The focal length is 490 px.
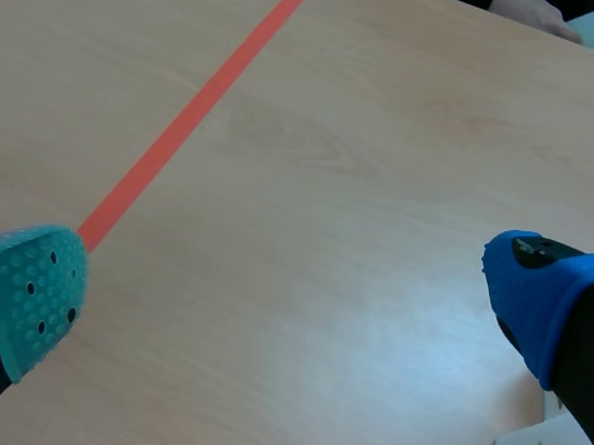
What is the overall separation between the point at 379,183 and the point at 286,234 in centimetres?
9.3

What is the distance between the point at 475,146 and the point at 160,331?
310 millimetres

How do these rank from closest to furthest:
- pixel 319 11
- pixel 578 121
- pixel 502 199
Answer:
pixel 502 199, pixel 578 121, pixel 319 11

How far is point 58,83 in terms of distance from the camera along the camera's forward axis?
0.438 meters

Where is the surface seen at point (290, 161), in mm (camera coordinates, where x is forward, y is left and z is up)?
(412, 5, 50)

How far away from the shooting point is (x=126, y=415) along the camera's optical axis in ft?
0.977

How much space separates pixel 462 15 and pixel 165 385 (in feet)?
1.602

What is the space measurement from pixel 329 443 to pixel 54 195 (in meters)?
0.266

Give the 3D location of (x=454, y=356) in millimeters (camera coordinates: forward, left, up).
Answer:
(333, -110, -94)

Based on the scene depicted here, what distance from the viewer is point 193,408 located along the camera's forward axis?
0.994 ft

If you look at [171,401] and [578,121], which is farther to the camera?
[578,121]

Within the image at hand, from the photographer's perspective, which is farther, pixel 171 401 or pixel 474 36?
pixel 474 36

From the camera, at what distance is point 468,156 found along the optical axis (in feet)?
1.413

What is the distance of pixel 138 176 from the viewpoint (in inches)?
15.44

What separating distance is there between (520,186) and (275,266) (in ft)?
0.750

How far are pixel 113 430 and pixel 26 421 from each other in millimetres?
50

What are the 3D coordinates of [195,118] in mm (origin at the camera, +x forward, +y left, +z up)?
(431, 87, 90)

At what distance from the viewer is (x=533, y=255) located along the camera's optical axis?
0.093m

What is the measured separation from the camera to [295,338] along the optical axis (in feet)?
1.088

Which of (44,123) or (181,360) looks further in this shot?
(44,123)

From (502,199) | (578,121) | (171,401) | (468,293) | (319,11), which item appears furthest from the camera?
(319,11)

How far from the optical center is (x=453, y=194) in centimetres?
40.7

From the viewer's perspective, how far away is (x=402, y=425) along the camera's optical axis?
1.003ft
